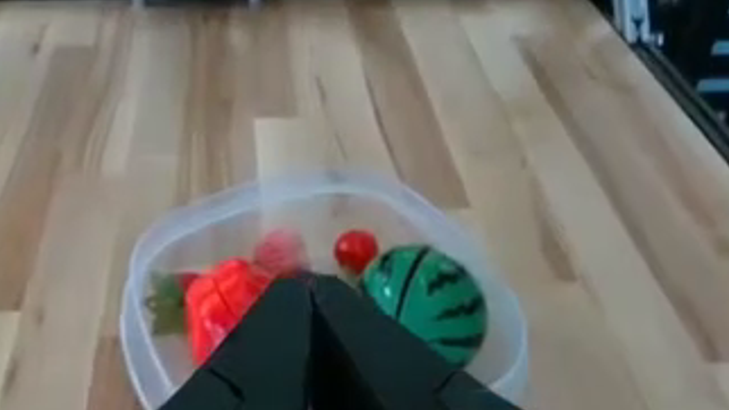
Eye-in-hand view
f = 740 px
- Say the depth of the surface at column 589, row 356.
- 39.6 centimeters.
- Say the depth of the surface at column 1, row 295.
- 38.4 centimeters.
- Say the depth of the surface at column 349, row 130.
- 53.2 centimeters.
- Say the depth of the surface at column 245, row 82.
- 57.1 centimeters.
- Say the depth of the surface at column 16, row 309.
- 37.9 centimeters.
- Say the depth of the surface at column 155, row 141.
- 50.2 centimeters.
